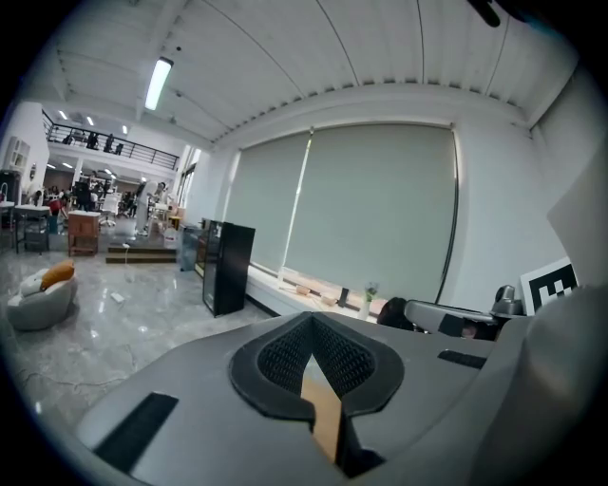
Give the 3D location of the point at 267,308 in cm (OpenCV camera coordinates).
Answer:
(-51.6, 85.0, 169.3)

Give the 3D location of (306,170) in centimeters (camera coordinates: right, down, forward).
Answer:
(-2.1, -92.0, 171.6)

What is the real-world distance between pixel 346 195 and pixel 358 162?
0.392 metres

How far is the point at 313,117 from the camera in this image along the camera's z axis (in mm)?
1522

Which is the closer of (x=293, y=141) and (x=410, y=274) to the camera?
(x=410, y=274)

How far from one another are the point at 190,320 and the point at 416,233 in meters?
2.374

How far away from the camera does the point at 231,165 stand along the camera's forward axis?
250.5 centimetres

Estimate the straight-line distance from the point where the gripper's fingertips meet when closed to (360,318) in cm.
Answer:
136.4

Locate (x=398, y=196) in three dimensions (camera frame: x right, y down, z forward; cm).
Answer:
(86.0, -44.2, 120.0)

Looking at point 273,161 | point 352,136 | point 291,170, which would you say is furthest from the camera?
point 273,161

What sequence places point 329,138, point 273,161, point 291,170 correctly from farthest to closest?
point 273,161
point 291,170
point 329,138

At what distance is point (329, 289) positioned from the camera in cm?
161.1

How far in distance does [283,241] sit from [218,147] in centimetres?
299.3

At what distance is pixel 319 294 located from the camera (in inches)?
65.25

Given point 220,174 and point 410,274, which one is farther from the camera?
point 220,174

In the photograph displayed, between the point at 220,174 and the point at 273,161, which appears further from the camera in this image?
the point at 220,174

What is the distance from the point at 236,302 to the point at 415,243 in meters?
2.001

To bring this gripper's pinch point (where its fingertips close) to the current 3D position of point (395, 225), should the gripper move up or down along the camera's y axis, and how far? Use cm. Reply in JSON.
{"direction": "up", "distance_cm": 21.2}

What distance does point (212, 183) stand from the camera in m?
2.679

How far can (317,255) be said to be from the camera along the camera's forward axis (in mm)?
1601

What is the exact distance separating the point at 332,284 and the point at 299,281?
18.28 inches

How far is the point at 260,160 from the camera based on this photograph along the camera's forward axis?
2.189m

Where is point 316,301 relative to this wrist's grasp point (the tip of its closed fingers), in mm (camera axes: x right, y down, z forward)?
(90, 603, 1411)

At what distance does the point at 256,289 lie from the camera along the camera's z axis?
5.901 ft

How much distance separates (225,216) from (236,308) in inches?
73.83

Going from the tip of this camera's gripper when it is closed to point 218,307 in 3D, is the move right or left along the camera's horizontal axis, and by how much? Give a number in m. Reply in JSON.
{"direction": "left", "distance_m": 0.988}

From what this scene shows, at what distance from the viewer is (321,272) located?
1572mm
